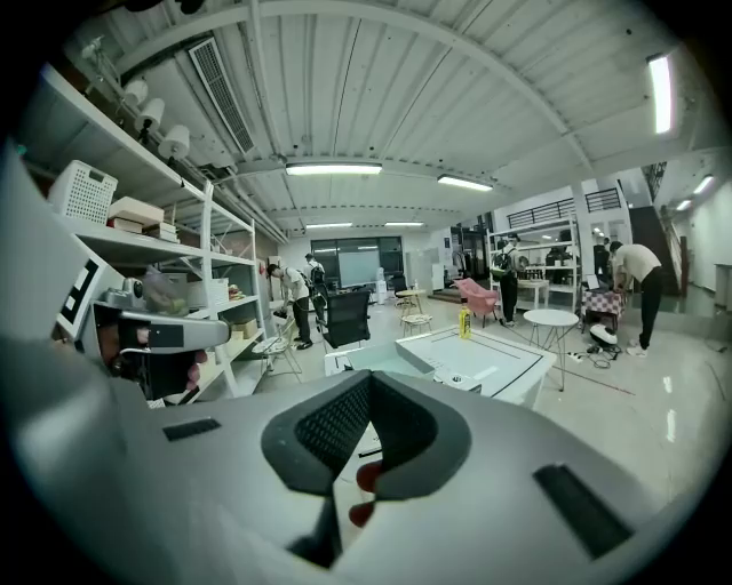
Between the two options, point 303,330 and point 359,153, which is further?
point 303,330

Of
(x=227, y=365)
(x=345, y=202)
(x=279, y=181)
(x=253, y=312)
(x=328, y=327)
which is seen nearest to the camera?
(x=227, y=365)

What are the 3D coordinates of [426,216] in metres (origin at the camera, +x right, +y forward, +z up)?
(1.494, 4.385, 1.958)

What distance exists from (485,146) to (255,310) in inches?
156.43

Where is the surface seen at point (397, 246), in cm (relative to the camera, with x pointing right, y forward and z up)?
(76.6, 491.7, 122.8)

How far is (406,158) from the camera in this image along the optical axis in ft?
7.40

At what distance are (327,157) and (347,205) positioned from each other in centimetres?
179.8

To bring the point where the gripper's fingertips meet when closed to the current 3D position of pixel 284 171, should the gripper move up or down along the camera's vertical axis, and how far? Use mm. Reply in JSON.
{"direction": "up", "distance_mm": 1667}

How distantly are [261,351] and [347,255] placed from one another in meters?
3.55

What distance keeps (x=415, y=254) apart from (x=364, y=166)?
11.261 feet

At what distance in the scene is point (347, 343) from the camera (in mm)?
1834

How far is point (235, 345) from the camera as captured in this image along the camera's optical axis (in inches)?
46.94

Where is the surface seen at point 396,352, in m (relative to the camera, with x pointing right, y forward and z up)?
(0.076, 0.502, -0.196)

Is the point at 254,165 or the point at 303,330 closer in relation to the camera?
the point at 254,165

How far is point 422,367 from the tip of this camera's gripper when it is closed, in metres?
0.34

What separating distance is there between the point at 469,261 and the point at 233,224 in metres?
5.40

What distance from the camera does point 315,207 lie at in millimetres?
3810

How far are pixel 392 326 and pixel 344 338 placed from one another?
189.2 centimetres

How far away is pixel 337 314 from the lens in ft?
5.83

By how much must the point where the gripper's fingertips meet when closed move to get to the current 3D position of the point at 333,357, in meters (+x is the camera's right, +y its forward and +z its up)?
(-0.165, 0.635, -0.261)

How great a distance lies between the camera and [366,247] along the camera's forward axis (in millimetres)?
4774

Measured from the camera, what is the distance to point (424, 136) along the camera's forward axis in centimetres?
176.0

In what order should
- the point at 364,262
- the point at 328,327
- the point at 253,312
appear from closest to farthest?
the point at 328,327
the point at 253,312
the point at 364,262

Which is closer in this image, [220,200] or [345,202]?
[220,200]

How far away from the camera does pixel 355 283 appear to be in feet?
15.87

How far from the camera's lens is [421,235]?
480.5 centimetres

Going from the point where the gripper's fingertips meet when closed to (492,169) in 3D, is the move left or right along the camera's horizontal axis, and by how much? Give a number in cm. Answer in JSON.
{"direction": "right", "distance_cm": 220.2}
